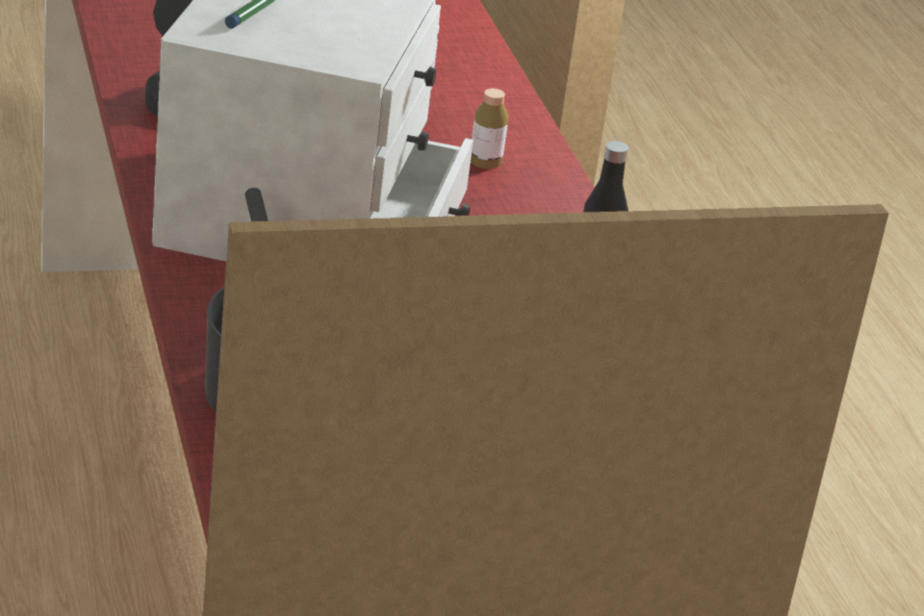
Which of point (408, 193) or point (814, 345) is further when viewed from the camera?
point (408, 193)

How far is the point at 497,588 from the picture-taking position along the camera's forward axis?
2490mm

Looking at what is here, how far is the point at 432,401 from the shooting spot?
2319 mm

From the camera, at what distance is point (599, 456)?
2421 millimetres

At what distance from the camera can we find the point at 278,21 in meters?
2.862

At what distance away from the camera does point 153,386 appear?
399.4 centimetres

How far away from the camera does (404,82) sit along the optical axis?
2839mm

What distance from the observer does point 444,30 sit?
364.0cm

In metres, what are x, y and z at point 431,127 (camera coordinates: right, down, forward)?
(-0.047, -0.280, 3.328)

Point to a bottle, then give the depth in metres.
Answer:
[489, 131], 3.200 metres

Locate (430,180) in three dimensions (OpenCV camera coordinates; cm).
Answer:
(-4.6, -18.6, 313.4)

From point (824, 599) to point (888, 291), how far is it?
3.650 feet

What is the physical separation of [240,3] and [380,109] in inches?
11.02

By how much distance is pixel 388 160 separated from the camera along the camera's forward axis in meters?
2.839

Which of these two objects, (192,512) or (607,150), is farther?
(192,512)

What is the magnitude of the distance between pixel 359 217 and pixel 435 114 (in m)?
0.567

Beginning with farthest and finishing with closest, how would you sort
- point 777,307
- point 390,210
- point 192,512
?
point 192,512
point 390,210
point 777,307

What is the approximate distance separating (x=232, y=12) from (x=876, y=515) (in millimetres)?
1676
